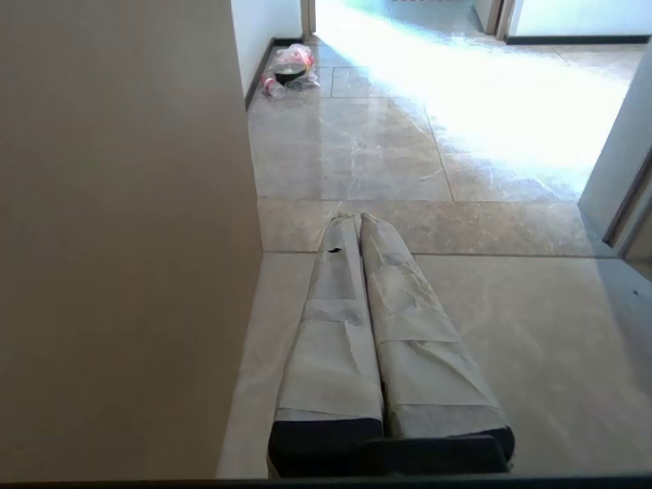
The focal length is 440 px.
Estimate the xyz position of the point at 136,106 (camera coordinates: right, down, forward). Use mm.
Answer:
(-195, -142, 453)

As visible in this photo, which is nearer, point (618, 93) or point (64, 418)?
point (64, 418)

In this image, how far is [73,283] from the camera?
0.344 metres

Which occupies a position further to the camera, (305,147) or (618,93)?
(618,93)

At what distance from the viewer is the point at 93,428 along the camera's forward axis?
14.71 inches

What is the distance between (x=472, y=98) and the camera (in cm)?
198.3

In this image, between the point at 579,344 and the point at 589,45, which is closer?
the point at 579,344

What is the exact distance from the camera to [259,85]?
2.145 meters

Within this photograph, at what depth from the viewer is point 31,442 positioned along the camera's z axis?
297 mm

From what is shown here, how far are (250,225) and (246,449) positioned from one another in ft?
1.574

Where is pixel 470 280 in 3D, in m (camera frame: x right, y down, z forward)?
(0.357, 0.091, 1.104)

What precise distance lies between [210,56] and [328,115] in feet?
3.857

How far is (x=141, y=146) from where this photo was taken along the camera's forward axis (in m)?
0.468

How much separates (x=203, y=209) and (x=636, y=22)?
2879 mm

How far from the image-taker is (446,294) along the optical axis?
1.069 m

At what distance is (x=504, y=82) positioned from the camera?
6.961 ft

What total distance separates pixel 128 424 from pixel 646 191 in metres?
1.181

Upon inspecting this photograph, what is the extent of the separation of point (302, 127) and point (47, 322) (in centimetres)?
155.9

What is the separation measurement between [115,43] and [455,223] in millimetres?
1046

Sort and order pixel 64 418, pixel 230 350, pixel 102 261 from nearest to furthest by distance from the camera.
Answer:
pixel 64 418 → pixel 102 261 → pixel 230 350

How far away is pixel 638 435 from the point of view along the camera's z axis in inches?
31.44

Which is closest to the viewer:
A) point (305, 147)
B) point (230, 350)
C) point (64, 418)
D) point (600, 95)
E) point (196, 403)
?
point (64, 418)

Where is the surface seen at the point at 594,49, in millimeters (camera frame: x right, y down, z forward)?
(1482, -1075, 2479)
